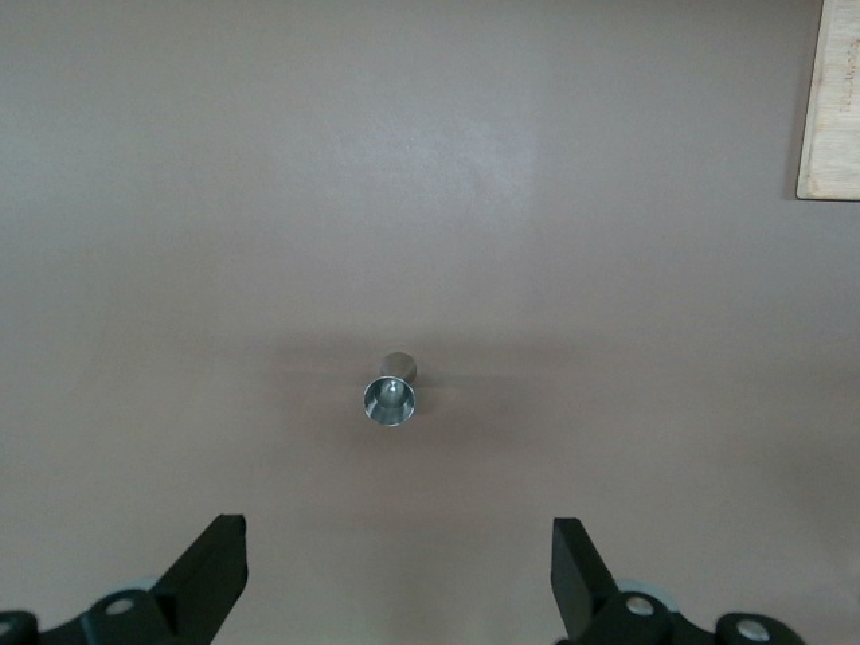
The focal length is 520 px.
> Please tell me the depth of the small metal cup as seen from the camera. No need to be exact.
495 mm
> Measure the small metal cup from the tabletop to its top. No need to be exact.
108 mm
